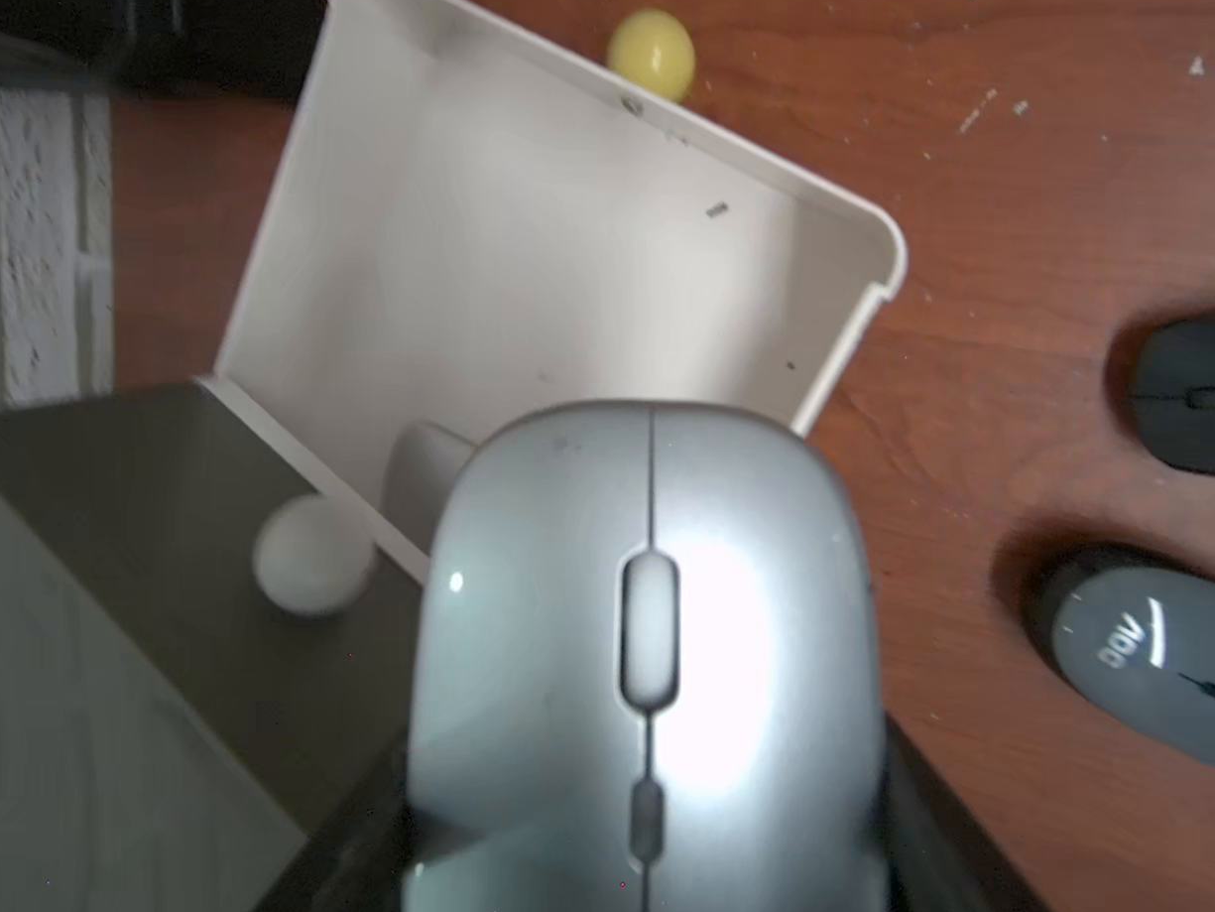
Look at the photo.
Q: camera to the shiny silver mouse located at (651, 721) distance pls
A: That's 0.075 meters.
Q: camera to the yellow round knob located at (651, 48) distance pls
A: That's 0.249 meters.
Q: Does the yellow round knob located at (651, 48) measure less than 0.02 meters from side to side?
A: No
